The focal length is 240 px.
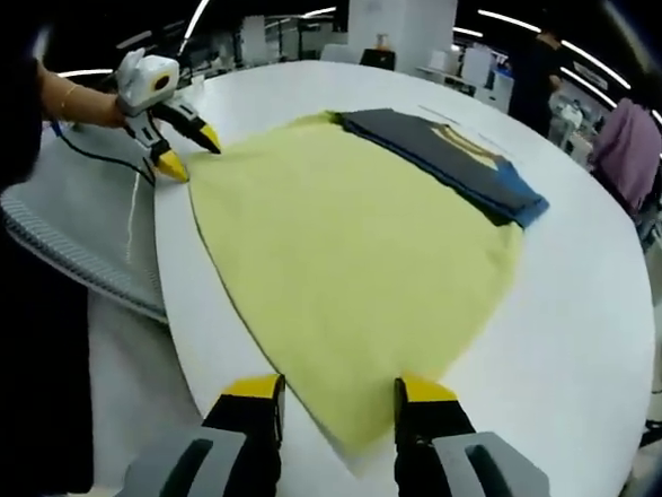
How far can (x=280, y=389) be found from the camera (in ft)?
0.291

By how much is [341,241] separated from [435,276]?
75 millimetres

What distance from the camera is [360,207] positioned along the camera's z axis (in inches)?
8.14

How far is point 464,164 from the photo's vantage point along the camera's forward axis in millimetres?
271

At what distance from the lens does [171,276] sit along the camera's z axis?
6.29 inches

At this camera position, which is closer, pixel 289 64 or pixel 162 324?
pixel 162 324

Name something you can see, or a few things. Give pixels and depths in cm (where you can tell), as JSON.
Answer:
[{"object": "table", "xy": [592, 270]}, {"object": "garment", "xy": [344, 247], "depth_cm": 17.6}]

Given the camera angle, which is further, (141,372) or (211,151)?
(211,151)

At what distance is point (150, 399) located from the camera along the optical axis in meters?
0.109

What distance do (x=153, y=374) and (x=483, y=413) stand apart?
224mm

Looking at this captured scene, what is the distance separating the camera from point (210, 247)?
17.8cm

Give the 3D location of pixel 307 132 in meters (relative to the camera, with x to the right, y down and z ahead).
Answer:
(-0.034, -0.169, 0.319)

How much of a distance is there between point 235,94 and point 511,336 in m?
0.838

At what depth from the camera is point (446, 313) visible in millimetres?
139

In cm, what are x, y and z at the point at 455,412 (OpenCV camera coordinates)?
(4.7, 6.1, 6.6)

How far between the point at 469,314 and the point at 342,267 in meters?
0.095

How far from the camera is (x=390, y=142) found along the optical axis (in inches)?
11.52

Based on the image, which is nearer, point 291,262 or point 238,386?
point 238,386
